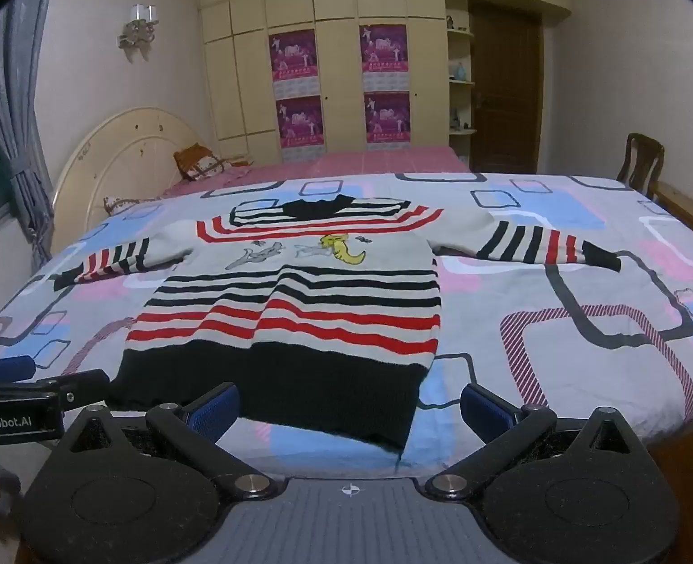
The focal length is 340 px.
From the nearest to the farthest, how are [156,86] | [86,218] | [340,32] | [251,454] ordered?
[251,454]
[86,218]
[156,86]
[340,32]

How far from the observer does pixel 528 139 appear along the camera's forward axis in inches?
114.75

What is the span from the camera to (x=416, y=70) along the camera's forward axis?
7.566 feet

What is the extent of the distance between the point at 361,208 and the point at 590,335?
501mm

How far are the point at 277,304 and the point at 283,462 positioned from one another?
0.22m

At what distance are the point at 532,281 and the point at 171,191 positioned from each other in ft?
6.44

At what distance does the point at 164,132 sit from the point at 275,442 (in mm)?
2127

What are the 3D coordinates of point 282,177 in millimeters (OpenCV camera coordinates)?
(-369, -606, 1884)

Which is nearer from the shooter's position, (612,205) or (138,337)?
(138,337)

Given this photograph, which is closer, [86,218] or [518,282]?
[518,282]

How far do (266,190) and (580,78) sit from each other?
3095 mm

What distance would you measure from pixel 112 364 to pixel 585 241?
0.83 meters

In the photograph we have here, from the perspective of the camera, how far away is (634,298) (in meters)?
0.40

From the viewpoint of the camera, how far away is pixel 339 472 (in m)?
0.27

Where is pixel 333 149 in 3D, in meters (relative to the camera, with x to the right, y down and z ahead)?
(-0.108, -1.107, 2.686)

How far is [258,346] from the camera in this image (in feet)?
1.31

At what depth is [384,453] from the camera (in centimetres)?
28.0

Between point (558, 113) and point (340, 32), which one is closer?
point (340, 32)

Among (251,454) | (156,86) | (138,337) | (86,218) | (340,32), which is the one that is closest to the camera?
(251,454)

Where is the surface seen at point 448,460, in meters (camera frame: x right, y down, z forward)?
(0.092, 0.160, 0.265)

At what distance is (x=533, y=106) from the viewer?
8.897 feet

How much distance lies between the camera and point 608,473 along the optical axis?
0.150ft

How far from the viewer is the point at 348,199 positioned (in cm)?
73.7
